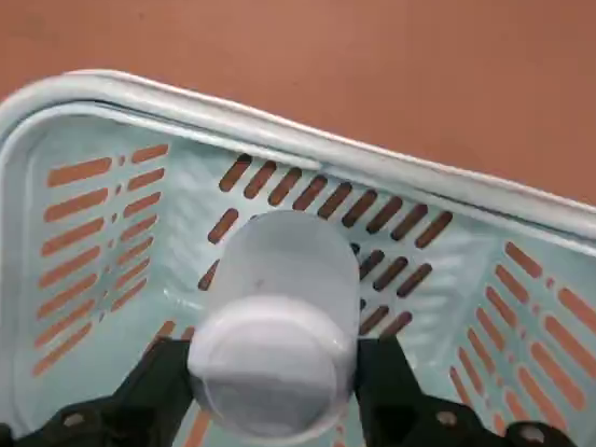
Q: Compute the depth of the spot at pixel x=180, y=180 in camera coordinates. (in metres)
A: The camera is 0.298 m from the spot at pixel x=180, y=180.
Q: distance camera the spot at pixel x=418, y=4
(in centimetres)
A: Approximately 25.3 cm.
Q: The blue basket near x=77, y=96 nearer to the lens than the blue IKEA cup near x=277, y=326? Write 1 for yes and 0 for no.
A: 0
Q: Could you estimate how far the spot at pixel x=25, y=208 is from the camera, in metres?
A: About 0.168 m.
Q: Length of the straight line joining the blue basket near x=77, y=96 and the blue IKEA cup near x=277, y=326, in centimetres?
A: The distance is about 10.1 cm.
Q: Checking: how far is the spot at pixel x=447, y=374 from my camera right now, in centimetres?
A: The spot at pixel x=447, y=374 sits about 30.9 cm away.
